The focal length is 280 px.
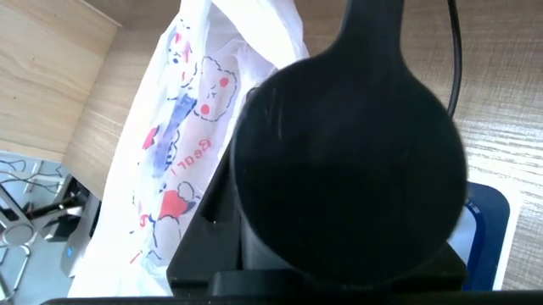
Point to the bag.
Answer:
[179, 161]

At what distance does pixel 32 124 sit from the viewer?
0.51 meters

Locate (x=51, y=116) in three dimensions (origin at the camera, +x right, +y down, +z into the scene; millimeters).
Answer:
(-417, -66, 525)

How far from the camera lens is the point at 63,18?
19.43 inches

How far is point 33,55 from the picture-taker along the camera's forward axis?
1.580ft

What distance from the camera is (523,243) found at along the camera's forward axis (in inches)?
7.35

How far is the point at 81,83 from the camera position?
0.54 meters

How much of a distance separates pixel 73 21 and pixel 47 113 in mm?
176

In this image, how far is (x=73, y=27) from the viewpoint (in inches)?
19.92

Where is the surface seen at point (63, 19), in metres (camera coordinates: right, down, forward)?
(-0.371, -0.237, 0.494)

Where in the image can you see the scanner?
[492, 232]

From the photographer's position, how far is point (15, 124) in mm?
494

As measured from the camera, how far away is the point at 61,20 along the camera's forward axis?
49.3cm
